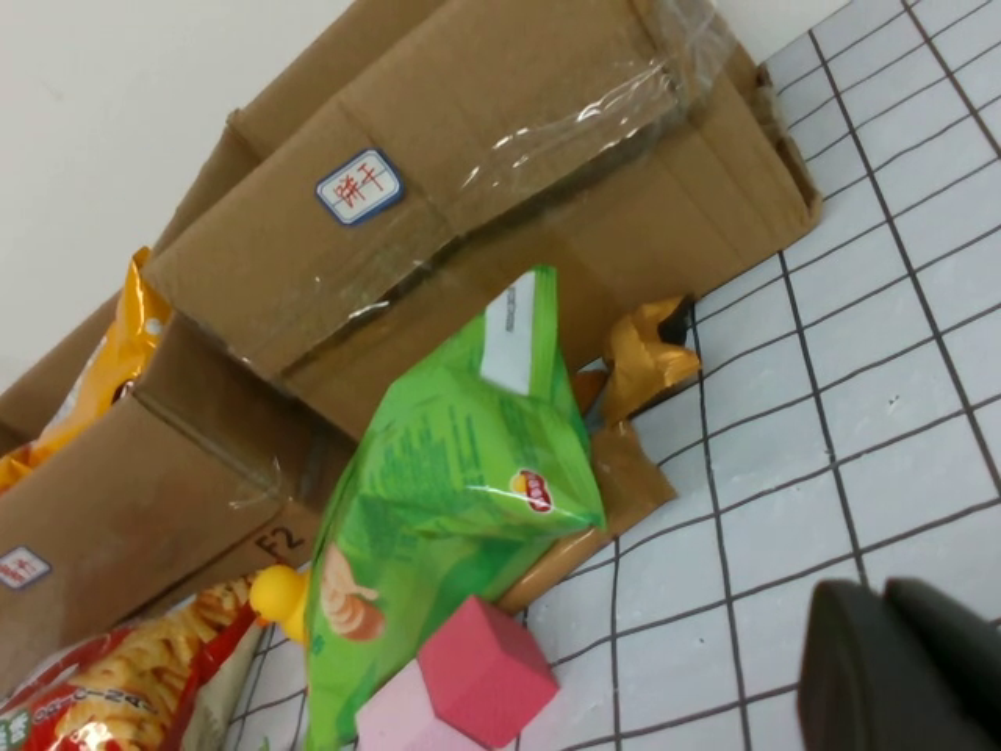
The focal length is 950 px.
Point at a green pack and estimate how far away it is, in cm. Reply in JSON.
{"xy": [466, 476], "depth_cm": 33.2}
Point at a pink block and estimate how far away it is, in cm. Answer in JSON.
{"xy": [488, 676], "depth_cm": 36.0}
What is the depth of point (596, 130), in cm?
40.2
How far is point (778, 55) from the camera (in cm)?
59.4
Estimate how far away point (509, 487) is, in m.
0.324
